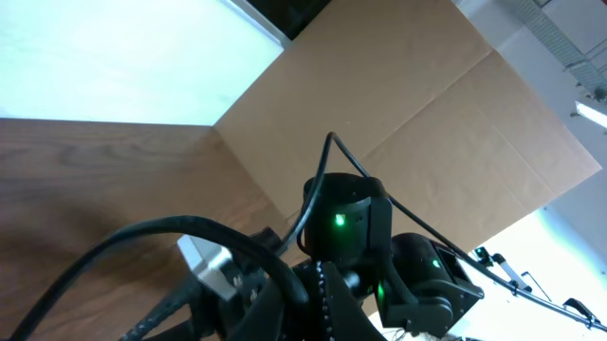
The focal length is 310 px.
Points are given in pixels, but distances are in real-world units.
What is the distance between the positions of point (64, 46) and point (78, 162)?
0.635ft

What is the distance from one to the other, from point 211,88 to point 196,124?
0.540ft

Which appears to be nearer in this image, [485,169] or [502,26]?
[485,169]

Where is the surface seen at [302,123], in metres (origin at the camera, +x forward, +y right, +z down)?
(0.968, -0.012, -0.148)

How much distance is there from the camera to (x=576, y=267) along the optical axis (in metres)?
3.08

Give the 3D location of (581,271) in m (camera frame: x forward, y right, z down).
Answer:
(3.075, 2.780, 1.015)

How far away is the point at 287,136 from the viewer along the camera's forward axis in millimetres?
987

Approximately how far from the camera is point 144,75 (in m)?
0.63

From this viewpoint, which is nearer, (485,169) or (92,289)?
(92,289)

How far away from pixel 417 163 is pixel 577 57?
296.2cm

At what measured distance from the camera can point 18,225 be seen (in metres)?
0.40

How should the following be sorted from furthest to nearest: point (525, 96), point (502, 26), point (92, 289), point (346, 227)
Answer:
point (502, 26) → point (525, 96) → point (92, 289) → point (346, 227)

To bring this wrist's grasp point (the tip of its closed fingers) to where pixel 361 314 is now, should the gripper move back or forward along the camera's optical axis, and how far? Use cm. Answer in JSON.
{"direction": "back", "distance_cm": 3.1}

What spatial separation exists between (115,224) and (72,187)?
0.09m

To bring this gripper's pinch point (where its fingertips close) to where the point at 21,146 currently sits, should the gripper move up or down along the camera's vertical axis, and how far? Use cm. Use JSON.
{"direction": "up", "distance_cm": 7.2}

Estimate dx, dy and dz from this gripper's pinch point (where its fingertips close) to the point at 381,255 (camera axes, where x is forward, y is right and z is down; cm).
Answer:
(16.1, 6.4, 3.7)

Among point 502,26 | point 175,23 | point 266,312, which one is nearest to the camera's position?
point 266,312

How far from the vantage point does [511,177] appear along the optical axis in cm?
83.2

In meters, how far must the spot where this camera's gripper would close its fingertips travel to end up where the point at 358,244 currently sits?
0.16

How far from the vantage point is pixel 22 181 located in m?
0.44

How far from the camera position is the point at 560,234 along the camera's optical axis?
307.9 centimetres

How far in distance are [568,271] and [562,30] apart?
233.6 centimetres

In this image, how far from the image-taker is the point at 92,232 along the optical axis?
47.7 centimetres

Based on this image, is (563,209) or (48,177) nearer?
(48,177)

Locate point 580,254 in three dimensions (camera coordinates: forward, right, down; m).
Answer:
(3.059, 2.757, 0.838)

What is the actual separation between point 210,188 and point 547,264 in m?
3.71

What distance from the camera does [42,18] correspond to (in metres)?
0.41
